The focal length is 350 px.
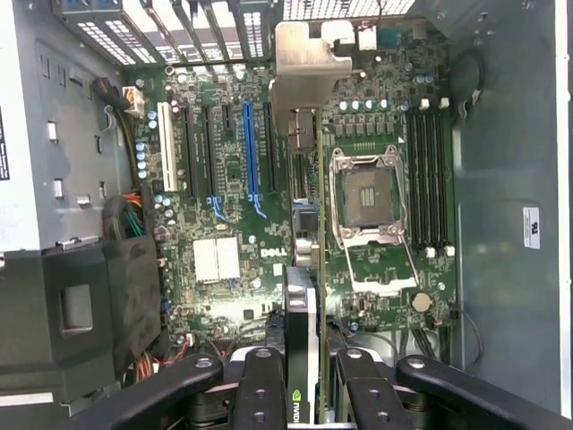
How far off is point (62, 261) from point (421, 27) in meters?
0.36

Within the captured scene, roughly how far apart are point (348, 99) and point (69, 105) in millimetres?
247

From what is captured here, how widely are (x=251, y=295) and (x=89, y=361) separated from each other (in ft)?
0.53

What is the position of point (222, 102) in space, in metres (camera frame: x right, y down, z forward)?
(-0.064, -0.117, 0.353)

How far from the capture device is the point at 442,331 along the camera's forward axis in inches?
15.23

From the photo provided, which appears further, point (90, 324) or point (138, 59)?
point (138, 59)

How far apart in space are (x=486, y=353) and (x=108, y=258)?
336mm

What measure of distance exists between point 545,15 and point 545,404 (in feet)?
0.85

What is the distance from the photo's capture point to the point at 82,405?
0.807 ft

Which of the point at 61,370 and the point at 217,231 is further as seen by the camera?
the point at 217,231

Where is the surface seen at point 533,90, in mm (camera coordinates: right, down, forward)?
(169, -88, 238)

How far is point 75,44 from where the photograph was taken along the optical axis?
269 mm

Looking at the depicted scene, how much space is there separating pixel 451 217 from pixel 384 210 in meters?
0.07

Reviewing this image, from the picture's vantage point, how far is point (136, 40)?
0.952ft

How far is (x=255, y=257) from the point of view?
1.194 ft

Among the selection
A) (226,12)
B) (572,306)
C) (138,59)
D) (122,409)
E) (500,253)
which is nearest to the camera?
(122,409)

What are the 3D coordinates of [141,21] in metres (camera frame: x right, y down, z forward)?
(-0.108, -0.148, 0.262)

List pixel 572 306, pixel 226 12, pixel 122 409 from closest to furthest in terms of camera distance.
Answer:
1. pixel 122 409
2. pixel 572 306
3. pixel 226 12

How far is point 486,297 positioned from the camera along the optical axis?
319 millimetres

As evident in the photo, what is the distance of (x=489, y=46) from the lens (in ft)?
0.95

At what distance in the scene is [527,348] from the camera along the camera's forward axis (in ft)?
0.86

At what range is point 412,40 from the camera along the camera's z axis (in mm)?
345
